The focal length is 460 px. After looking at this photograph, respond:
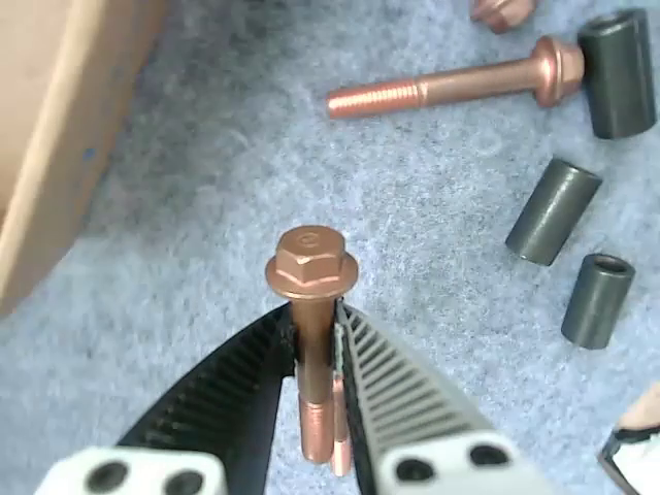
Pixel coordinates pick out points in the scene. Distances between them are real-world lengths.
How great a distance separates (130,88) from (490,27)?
10.7 cm

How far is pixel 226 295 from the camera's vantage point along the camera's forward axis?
0.18 meters

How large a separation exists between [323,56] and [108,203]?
0.291 feet

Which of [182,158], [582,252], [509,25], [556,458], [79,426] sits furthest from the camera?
[556,458]

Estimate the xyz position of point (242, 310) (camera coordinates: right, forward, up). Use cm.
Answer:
(-3.5, 18.7, -2.6)

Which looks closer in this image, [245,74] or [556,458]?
[245,74]

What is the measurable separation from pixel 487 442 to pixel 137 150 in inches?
5.28

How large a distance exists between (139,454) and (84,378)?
14.6 cm

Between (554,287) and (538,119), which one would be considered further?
(554,287)

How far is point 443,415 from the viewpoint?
8.9cm

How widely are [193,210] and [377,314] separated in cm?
8.4

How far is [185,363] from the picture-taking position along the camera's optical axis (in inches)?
7.78

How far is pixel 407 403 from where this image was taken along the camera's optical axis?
0.09 meters

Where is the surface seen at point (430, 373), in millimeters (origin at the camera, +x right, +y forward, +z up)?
(21, 100, -27)

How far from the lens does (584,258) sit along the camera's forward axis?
186 millimetres

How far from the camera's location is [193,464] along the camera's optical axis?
7.4 cm

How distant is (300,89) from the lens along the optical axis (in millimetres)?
149

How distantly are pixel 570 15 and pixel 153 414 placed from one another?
15.9cm

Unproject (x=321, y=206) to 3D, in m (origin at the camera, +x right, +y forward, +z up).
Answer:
(-0.003, 0.168, 0.015)

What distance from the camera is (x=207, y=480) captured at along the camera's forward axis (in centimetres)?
7.0

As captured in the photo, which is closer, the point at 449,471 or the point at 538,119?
the point at 449,471

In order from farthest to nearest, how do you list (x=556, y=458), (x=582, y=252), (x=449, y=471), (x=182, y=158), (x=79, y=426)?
(x=556, y=458) > (x=79, y=426) > (x=582, y=252) > (x=182, y=158) > (x=449, y=471)

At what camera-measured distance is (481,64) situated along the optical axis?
14.9 centimetres
